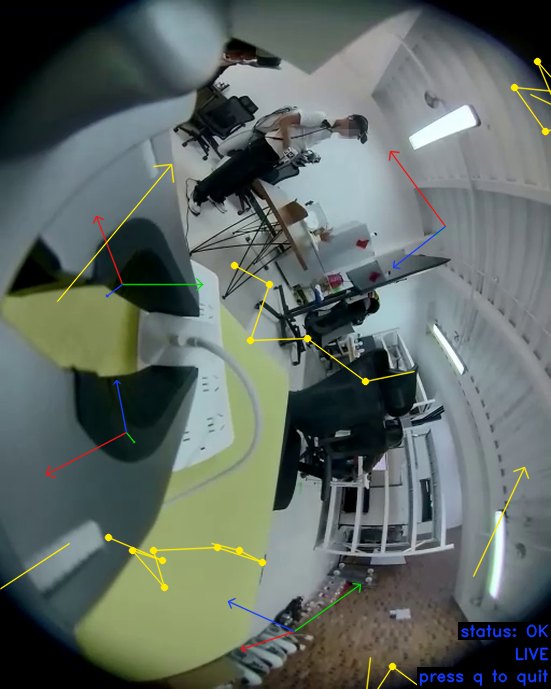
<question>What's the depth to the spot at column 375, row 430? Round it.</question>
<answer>121cm.</answer>
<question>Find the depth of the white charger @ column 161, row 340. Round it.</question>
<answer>Somewhere near 12cm.</answer>
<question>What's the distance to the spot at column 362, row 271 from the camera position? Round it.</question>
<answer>The spot at column 362, row 271 sits about 157cm away.</answer>
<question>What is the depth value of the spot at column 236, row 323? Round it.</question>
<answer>The depth is 26cm.</answer>
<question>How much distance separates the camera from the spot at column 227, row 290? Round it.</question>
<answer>About 132cm.</answer>
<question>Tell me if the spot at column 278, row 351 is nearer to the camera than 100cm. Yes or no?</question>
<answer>no</answer>
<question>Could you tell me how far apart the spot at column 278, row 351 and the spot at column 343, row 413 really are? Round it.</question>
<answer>121cm</answer>
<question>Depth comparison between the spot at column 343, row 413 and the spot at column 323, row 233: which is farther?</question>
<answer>The spot at column 323, row 233 sits farther back.</answer>
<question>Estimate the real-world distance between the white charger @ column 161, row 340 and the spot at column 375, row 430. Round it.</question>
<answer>approx 164cm</answer>
